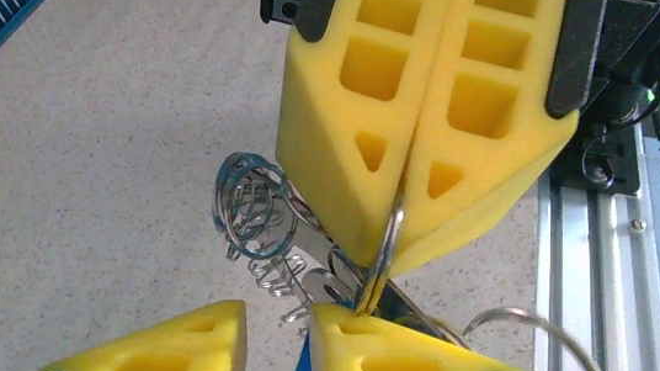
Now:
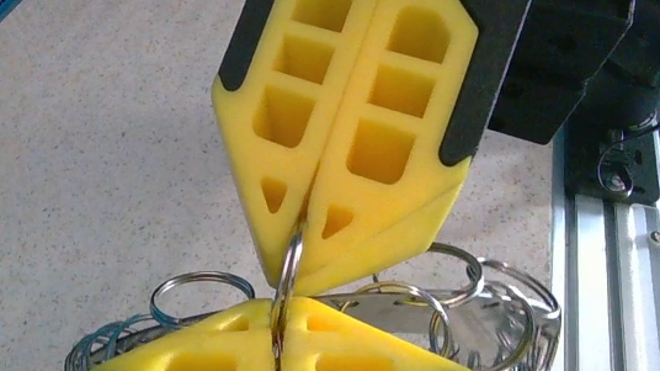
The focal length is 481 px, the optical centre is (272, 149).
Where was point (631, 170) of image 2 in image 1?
[612, 162]
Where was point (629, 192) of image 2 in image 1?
[610, 183]
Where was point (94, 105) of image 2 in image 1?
[102, 111]
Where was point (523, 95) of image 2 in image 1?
moved
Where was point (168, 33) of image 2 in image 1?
[171, 42]
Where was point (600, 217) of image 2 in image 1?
[584, 207]
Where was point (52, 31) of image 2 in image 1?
[61, 42]
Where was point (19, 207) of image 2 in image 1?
[33, 209]
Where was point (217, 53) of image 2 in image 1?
[218, 59]
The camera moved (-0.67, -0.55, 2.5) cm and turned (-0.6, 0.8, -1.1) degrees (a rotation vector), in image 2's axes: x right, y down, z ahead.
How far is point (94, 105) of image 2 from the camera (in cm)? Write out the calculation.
Match in image 1: (102, 111)
Lens distortion: small
Without the rotation = (102, 111) rotated by (0.6, -0.8, 1.1) degrees = (95, 102)
Shift in y = 102 - 105 = -3 px, too small to triangulate
Estimated depth ~ 54.5 cm
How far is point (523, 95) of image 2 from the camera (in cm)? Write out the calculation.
Match in image 1: it moved, so can't triangulate
Estimated depth ~ 12.8 cm
